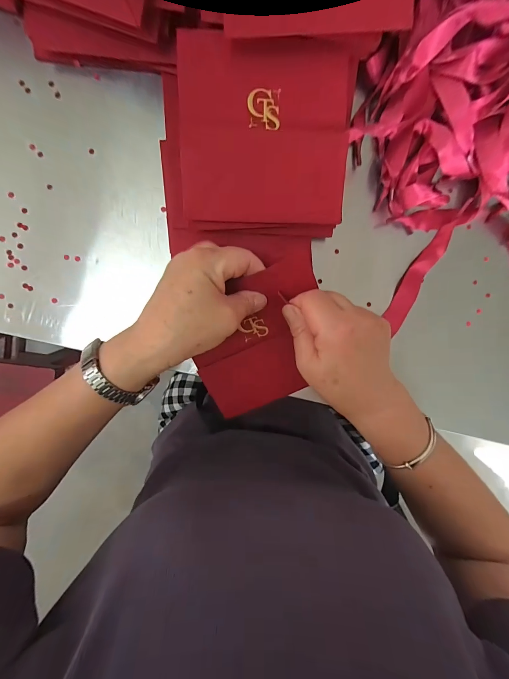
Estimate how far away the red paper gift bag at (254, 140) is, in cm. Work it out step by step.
Opposite edges: (253, 39), (253, 224)
Real span ~ 15.9 cm
Span in the image = 224 - 39 = 185 px
Focal length ~ 280 px
Depth = focal length * real span / span in the image = 280 * 15.9 / 185 = 24.1 cm
